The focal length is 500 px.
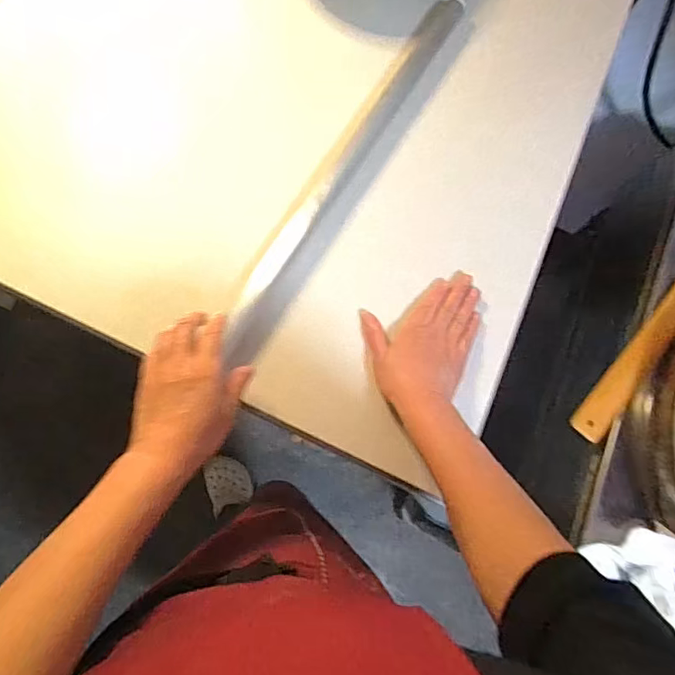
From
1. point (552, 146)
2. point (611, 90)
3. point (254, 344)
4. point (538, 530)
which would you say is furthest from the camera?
point (611, 90)

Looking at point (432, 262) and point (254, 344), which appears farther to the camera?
point (432, 262)

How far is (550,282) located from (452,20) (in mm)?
626

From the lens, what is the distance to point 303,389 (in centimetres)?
56.3

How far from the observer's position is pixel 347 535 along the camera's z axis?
1.400 m

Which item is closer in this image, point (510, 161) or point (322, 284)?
point (322, 284)

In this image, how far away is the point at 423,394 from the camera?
0.532 meters

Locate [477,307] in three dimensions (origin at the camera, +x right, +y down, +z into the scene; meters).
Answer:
(0.162, -0.038, 0.613)

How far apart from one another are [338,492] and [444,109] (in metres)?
1.053

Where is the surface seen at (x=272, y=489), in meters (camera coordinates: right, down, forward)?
(-0.121, 0.266, 0.886)

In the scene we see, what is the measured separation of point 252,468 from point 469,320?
0.924 meters

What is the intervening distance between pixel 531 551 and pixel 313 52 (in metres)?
0.767

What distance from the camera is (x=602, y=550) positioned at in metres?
0.633

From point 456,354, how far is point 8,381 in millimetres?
1624

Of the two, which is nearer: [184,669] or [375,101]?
[184,669]

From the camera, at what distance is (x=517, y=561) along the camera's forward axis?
0.417 metres

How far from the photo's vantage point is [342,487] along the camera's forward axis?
1423 mm

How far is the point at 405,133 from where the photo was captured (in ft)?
2.184

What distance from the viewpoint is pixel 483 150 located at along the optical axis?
2.239ft

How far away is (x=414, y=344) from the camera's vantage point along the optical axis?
0.565 m

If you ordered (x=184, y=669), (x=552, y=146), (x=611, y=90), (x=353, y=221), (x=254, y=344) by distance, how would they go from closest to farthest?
(x=184, y=669) → (x=254, y=344) → (x=353, y=221) → (x=552, y=146) → (x=611, y=90)

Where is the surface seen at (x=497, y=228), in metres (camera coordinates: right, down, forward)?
(0.199, -0.141, 0.653)

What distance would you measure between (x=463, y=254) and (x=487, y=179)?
11.4 centimetres
